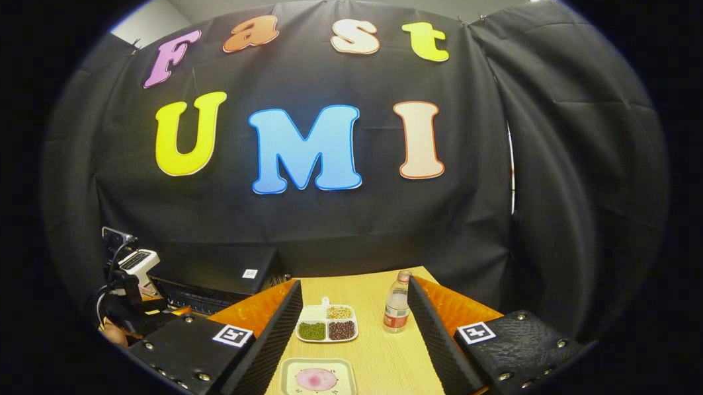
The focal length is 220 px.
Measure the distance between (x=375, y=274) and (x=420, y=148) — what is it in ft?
1.59

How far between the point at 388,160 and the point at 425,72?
0.41 m

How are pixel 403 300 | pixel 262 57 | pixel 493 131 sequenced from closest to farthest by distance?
pixel 403 300, pixel 262 57, pixel 493 131

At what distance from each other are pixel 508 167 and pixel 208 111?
3.700 ft

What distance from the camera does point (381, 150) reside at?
615 mm

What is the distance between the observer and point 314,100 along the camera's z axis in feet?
1.82

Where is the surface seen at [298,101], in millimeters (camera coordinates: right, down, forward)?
(-154, -316, 546)

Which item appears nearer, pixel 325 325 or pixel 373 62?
pixel 325 325

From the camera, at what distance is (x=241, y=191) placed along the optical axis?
1.834ft

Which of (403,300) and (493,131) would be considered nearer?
(403,300)

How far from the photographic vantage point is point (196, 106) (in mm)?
480

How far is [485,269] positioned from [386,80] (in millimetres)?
933

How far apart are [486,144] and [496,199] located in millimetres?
249

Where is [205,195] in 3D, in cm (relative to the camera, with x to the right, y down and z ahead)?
(-44.7, -0.6, 53.9)

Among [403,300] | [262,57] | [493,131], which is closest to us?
[403,300]

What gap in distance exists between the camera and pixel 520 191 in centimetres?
68.8

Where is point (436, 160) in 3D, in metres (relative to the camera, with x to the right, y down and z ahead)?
(0.281, -0.139, 0.651)

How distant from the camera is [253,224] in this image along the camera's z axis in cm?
58.2

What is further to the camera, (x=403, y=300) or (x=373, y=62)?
(x=373, y=62)

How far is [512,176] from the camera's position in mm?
711

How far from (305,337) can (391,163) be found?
57.9 centimetres

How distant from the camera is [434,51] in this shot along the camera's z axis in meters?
0.60

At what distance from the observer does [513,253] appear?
731 millimetres
